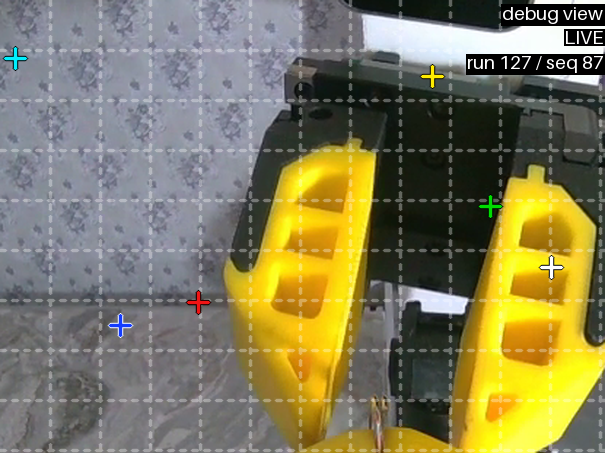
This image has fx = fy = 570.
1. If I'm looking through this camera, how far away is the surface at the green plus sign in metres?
0.152 meters
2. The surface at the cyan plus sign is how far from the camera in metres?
0.747 meters
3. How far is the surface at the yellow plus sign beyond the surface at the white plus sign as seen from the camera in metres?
0.036 meters
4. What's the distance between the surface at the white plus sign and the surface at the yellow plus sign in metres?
0.062 meters
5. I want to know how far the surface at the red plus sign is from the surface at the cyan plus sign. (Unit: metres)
0.389 meters
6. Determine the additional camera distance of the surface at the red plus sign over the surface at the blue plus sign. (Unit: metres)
0.121 meters
